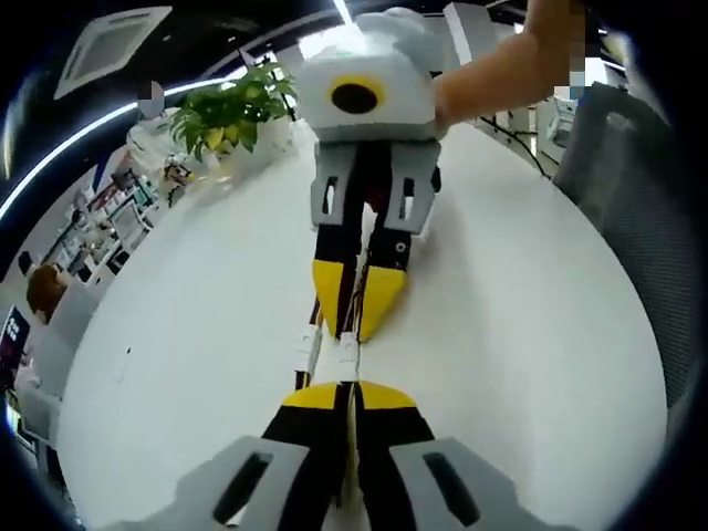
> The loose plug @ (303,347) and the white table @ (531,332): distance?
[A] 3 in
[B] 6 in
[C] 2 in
B
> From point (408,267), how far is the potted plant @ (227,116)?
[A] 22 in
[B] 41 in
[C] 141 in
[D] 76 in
A
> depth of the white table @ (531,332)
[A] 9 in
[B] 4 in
B
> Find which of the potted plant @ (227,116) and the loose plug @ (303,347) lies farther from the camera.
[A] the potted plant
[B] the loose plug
A
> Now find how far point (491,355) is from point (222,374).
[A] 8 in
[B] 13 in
A
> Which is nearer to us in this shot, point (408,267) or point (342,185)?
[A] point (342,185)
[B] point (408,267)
A
